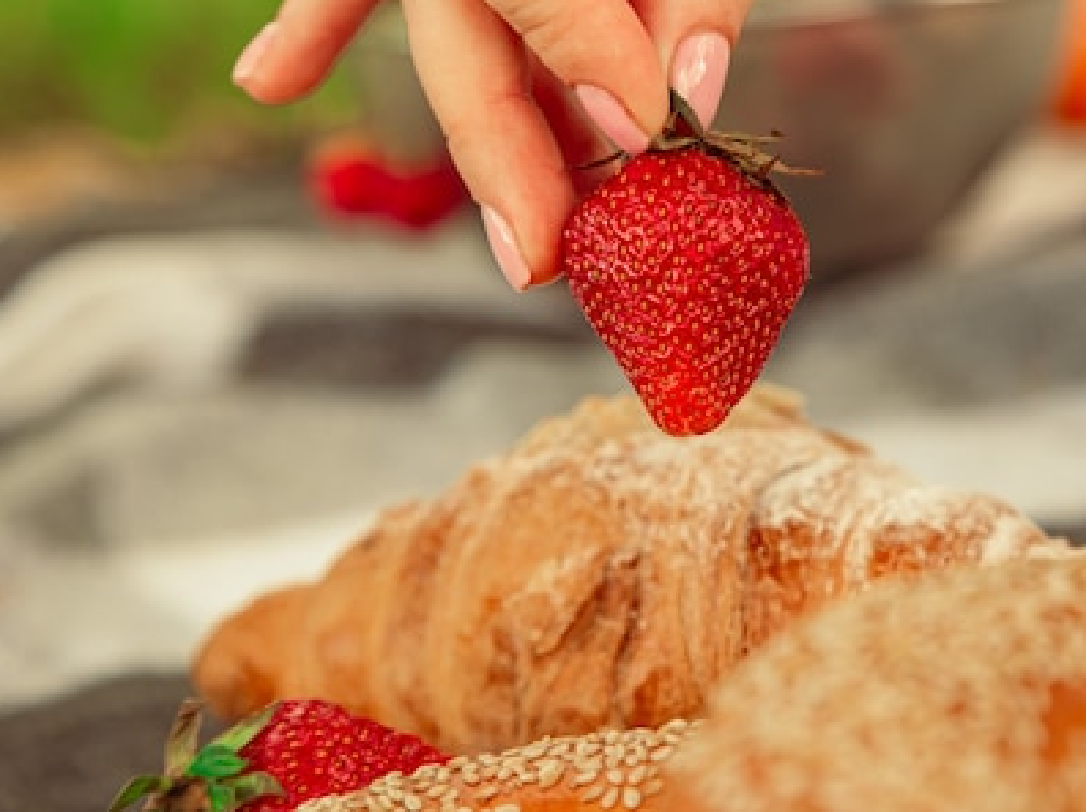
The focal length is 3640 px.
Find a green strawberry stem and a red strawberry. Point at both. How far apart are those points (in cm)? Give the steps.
Green strawberry stem: pixel (723, 143), depth ≈ 47.1 cm
Red strawberry: pixel (687, 269), depth ≈ 46.1 cm
Offset in the image plane ≈ 1.7 cm
Depth offset = 47.1 − 46.1 = 1.0 cm
Straight-line distance = √(offset in the image plane² + depth offset²) = √(1.7² + 1.0²) = 2.0 cm
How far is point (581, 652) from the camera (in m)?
0.523
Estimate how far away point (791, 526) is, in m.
0.521
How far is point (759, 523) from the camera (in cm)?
52.4
